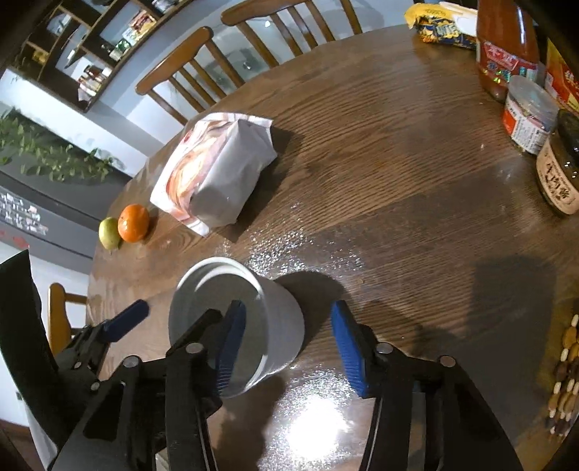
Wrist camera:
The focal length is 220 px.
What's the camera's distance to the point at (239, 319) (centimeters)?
10.4 cm
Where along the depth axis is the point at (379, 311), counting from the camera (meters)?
0.136 m
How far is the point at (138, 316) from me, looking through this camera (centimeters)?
16.7 cm
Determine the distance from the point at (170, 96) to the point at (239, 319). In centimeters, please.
130.8 cm
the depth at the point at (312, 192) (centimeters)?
18.7 cm
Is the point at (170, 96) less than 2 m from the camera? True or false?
true
